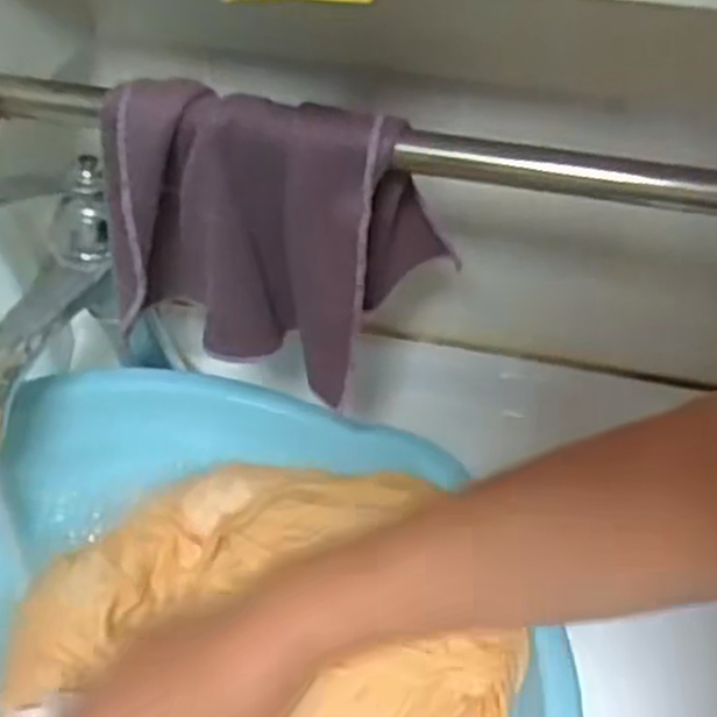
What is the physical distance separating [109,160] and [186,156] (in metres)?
0.03

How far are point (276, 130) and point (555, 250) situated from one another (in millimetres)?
210

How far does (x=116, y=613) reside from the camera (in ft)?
1.66

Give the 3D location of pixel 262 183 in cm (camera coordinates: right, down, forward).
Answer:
(-4.2, -7.9, 41.6)

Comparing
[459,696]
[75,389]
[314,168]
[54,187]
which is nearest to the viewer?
[314,168]

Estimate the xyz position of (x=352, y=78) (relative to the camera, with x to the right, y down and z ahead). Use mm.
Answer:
(-2, -150, 491)

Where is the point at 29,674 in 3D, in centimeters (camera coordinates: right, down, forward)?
(-17.4, 16.9, 50.0)

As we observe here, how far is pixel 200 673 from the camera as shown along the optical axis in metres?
0.37

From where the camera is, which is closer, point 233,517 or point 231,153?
point 231,153

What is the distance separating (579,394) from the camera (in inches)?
23.92

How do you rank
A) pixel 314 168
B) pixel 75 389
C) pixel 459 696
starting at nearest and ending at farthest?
pixel 314 168
pixel 459 696
pixel 75 389

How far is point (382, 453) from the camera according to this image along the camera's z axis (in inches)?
22.77

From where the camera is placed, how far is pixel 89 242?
515mm

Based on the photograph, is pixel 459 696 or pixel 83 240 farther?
pixel 83 240

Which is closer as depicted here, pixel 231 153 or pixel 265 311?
pixel 231 153

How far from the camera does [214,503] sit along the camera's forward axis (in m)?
0.53

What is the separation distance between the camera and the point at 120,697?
0.37 m

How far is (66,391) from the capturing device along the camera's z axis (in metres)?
0.57

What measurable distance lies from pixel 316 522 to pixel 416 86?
9.39 inches

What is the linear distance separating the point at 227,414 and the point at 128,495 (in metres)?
0.08

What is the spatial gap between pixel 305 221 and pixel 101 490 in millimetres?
259

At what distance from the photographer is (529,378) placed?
611 mm

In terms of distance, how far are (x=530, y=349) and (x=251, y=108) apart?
10.91 inches
